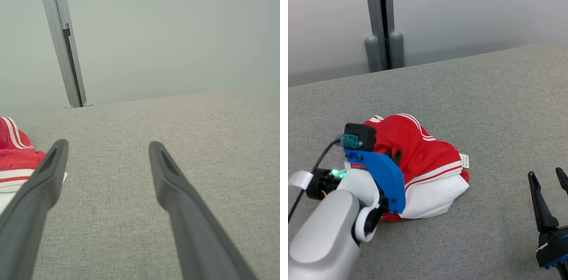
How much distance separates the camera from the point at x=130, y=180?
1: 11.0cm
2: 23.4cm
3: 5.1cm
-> 2: 23.4cm
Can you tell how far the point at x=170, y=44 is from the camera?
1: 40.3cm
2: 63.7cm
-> 2: 63.7cm
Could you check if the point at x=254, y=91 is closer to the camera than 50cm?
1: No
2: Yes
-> 1: No
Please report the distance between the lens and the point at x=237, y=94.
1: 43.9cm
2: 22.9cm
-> 1: 43.9cm
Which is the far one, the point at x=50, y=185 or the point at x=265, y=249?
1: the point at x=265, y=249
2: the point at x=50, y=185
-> 1: the point at x=265, y=249
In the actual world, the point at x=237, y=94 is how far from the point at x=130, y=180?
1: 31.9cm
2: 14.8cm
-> 1: 31.9cm
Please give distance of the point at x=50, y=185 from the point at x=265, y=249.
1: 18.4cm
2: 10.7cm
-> 1: 18.4cm
